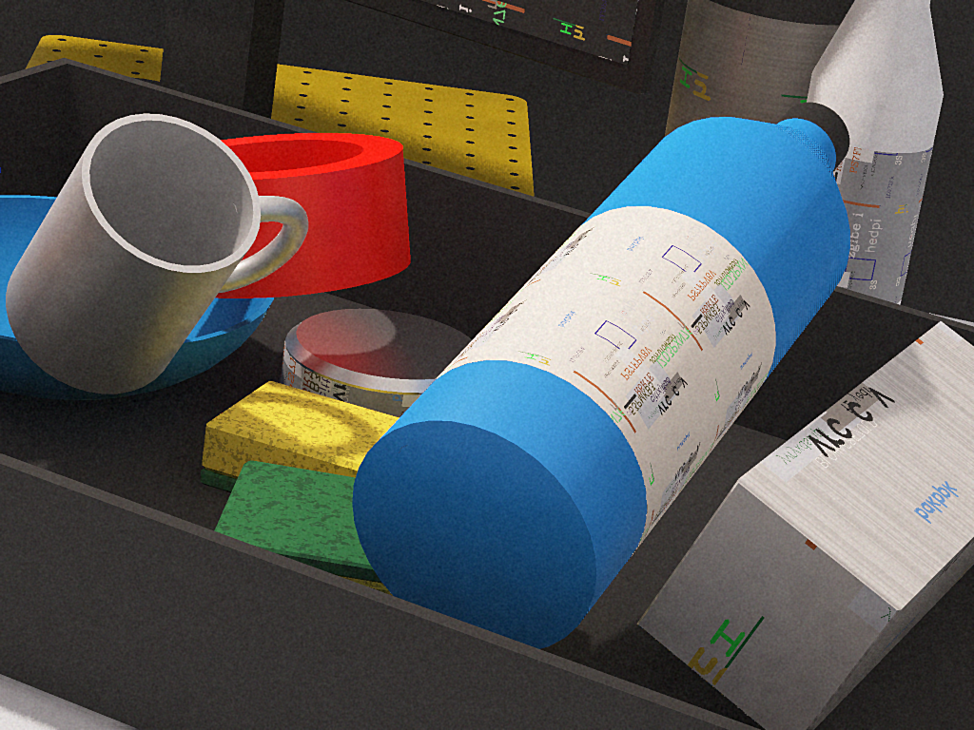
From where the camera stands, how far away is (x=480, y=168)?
155.5cm

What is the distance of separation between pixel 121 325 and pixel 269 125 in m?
0.277

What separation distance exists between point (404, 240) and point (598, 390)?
26.7 centimetres

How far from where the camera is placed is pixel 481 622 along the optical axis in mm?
943

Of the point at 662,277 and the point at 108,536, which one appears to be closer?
the point at 108,536

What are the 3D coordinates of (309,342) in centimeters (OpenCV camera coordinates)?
(-7.3, -0.9, 117.7)

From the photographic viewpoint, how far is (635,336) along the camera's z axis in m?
0.959

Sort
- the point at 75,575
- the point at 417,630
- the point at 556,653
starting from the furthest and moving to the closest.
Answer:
the point at 556,653 > the point at 75,575 > the point at 417,630

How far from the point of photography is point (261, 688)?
2.993 ft

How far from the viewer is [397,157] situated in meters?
1.173

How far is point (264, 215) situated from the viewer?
108.8 cm

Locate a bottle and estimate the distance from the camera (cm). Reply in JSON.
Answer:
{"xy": [608, 377], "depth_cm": 93.9}

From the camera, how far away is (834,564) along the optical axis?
954mm

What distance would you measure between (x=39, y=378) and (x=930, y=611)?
1.176 ft

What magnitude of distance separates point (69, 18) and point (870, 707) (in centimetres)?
95.4

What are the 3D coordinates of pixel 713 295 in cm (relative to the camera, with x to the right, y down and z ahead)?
(7.8, -2.4, 99.5)

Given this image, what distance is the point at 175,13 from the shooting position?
1469mm

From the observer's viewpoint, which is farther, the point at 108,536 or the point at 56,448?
the point at 56,448
